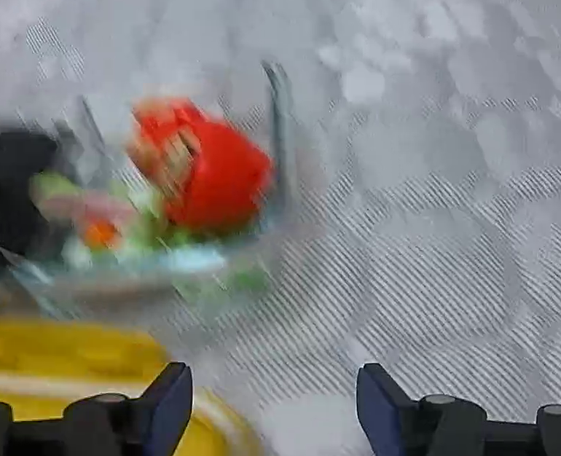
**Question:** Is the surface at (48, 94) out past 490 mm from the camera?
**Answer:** Nope.

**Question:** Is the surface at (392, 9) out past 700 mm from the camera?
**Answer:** Nope.

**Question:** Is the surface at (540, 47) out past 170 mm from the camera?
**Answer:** Yep.

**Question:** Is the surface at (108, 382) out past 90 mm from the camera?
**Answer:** Yep.

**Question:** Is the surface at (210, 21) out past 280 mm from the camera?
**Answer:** Yep.

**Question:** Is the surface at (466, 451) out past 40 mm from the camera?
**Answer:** Yep.

